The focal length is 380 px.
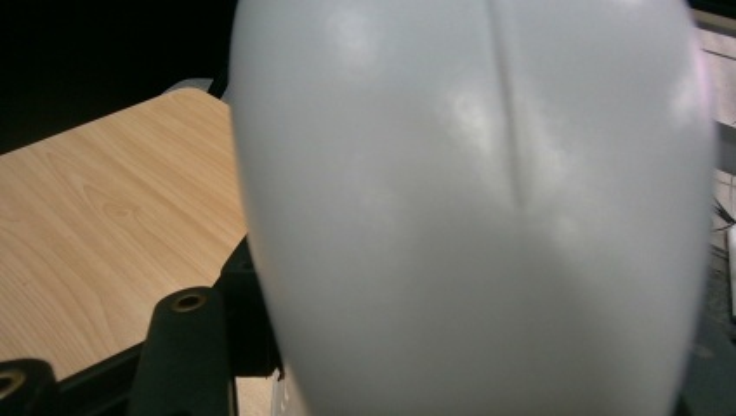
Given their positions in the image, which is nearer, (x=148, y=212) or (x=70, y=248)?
(x=70, y=248)

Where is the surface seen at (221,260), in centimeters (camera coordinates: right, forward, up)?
(-13.0, 33.6, -4.8)

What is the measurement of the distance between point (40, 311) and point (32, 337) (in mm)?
21

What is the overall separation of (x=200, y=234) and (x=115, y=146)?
17.7 cm

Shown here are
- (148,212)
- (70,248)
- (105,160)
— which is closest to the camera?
(70,248)

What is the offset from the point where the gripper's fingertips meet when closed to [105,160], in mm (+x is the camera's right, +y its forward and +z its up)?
(-296, 298, 58)

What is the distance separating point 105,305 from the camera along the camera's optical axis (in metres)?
0.29

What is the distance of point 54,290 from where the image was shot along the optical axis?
299mm

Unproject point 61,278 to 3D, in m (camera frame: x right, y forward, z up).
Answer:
(-0.251, 0.307, -0.058)

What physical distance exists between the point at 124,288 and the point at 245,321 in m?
0.29

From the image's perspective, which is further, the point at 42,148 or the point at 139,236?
the point at 42,148

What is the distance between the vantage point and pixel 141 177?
1.302ft

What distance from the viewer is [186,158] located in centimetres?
42.7

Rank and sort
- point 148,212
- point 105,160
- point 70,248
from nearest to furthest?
point 70,248 → point 148,212 → point 105,160

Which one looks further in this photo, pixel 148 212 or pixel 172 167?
pixel 172 167

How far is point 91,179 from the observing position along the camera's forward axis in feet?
1.27

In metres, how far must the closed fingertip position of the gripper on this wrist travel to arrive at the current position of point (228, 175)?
0.34

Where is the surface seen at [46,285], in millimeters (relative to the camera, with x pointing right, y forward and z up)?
(-259, 301, -63)

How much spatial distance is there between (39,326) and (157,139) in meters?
0.24

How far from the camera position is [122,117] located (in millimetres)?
467

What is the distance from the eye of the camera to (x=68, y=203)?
0.36 metres

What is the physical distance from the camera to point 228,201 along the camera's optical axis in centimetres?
38.7

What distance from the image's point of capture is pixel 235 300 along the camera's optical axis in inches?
3.29

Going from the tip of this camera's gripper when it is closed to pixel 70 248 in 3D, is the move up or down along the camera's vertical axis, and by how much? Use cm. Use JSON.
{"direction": "down", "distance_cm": 3.0}

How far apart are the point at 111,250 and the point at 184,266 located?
0.07m

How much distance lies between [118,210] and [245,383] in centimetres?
21.9
